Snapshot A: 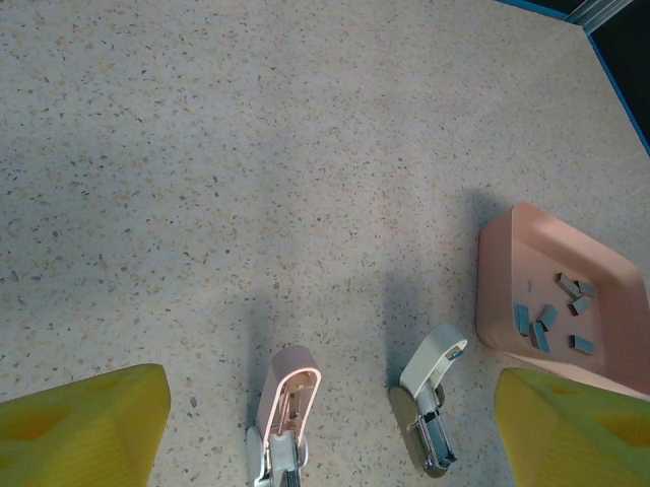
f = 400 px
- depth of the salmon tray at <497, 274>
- Roughly 323 mm.
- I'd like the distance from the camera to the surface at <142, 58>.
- Roughly 278 mm.
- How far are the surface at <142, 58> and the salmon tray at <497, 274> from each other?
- Roughly 316 mm.
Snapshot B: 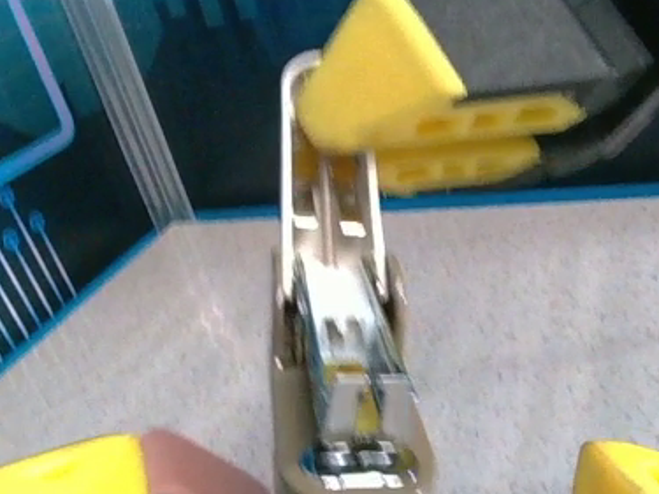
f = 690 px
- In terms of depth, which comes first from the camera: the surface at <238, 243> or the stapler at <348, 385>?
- The stapler at <348, 385>.
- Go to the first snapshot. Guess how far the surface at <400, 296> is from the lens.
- Roughly 305 mm.
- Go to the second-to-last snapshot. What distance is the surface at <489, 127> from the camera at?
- Roughly 437 mm.
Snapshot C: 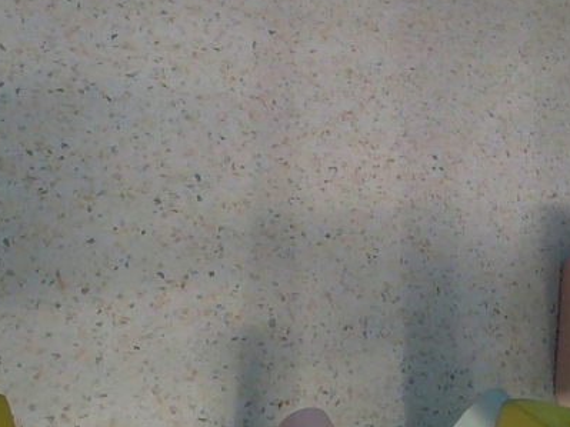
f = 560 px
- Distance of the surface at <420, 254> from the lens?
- Roughly 340 mm.
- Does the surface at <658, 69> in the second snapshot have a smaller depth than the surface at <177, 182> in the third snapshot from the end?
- Yes.
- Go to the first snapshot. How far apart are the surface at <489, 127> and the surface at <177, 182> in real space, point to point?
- Roughly 343 mm.
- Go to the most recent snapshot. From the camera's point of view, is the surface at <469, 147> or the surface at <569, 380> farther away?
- The surface at <469, 147>.
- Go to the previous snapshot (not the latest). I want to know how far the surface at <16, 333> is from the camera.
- Roughly 700 mm.
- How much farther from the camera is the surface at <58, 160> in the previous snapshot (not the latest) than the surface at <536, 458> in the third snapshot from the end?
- 676 mm.
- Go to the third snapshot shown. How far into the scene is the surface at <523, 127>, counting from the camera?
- Roughly 435 mm.
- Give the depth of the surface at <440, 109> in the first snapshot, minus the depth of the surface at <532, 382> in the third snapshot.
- 67 mm.
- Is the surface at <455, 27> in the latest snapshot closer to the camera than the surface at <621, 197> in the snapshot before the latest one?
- Yes.
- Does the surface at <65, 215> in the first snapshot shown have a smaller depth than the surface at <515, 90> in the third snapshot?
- Yes.
